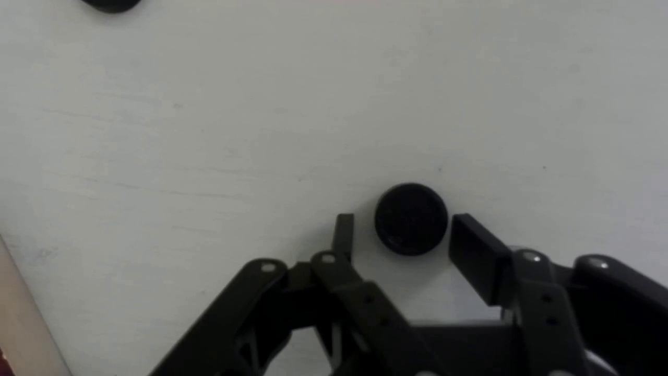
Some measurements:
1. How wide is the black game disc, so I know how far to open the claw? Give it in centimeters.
3 cm.
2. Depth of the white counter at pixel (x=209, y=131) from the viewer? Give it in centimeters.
17 cm.
